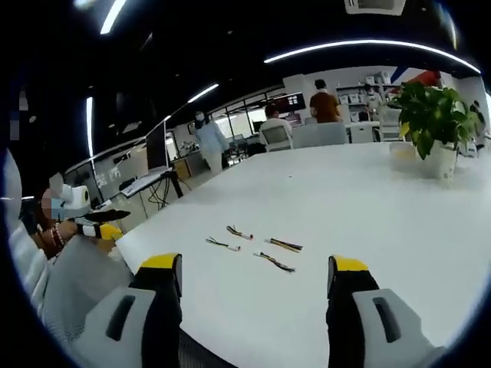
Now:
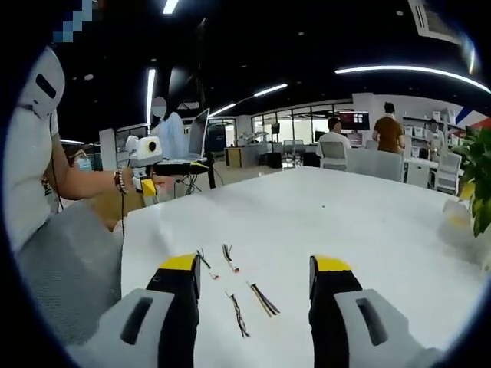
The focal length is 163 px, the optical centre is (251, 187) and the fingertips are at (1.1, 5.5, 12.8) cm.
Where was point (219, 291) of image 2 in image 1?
[246, 257]
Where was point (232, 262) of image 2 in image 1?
[243, 233]
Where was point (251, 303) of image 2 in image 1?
[278, 251]
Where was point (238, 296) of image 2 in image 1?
[266, 251]
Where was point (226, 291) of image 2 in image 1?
[254, 253]
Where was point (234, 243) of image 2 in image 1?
[235, 222]
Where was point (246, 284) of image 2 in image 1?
[265, 241]
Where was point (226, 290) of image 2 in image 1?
[254, 252]
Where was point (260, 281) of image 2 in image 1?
[274, 236]
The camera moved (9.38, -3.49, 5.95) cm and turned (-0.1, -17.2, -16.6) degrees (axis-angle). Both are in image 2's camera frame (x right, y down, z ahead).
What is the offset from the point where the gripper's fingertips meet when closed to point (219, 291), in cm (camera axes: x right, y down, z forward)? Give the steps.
In image 1: (246, 257)
Lens distortion: too large to triangulate
Depth ~ 21.9 cm
Right of the camera ~ -5.2 cm
Down from the camera ~ 16.9 cm
Offset = (right, down, depth) - fingertips = (-5.2, 16.9, 21.9) - (1.1, 5.5, 12.8) = (-6.3, 11.4, 9.1) cm
Between the fingers? no
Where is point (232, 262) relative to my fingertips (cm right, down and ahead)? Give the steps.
In image 1: (243, 233)
Lens distortion: small
Without the rotation = (243, 233) rotated by (0.1, 17.2, 16.6) degrees = (279, 236)
Disparity in x = 279 - 232 = 47 px
Pixels from centre = 279 - 251 = 28 px
Depth = (focal length * move right - pixels from centre * move ahead) / disparity = (163 * 9.38 - 28 * 5.95) / 47 = (1528.94 - 166.6) / 47 = 1362.34 / 47 = 29.0 cm
Right of the camera ~ -3.5 cm
Down from the camera ~ 14.7 cm
Offset = (right, down, depth) - fingertips = (-3.5, 14.7, 29.0) - (1.1, 5.5, 12.8) = (-4.6, 9.2, 16.2) cm
Between the fingers? no
